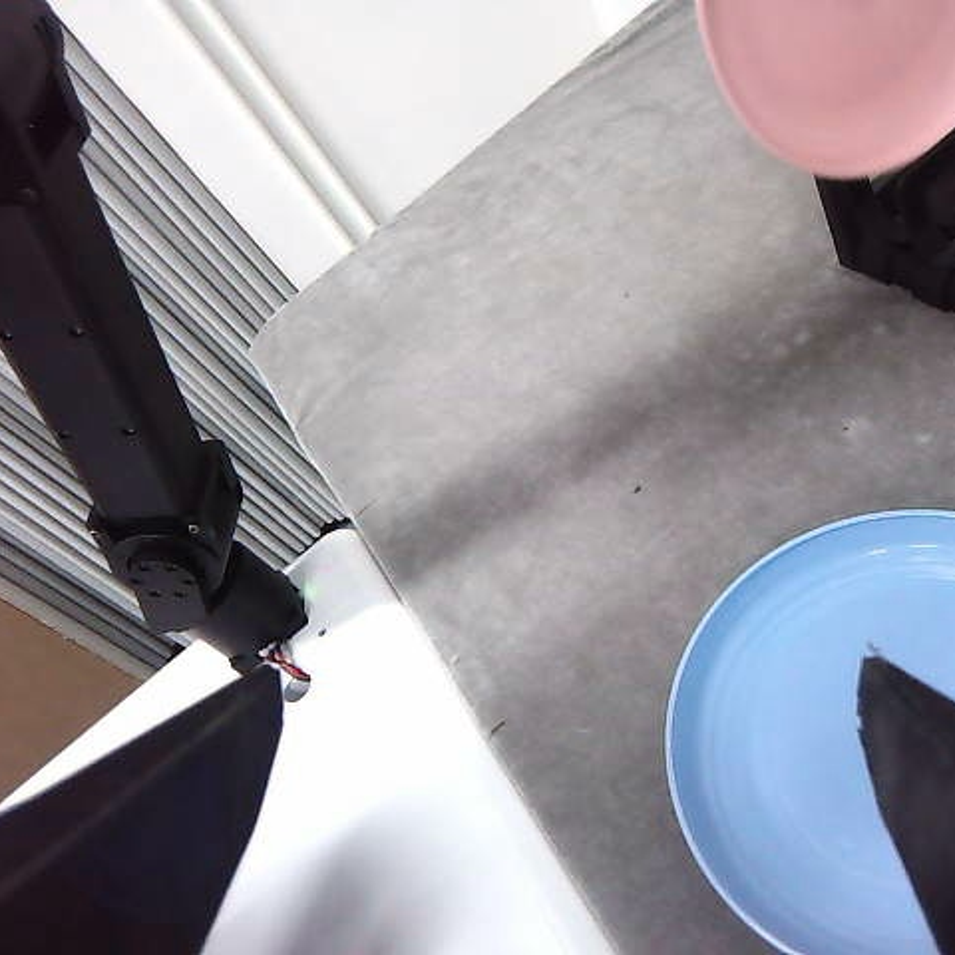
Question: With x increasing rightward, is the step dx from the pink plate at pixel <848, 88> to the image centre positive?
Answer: No.

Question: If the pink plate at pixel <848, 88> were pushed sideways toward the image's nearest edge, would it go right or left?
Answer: Right.

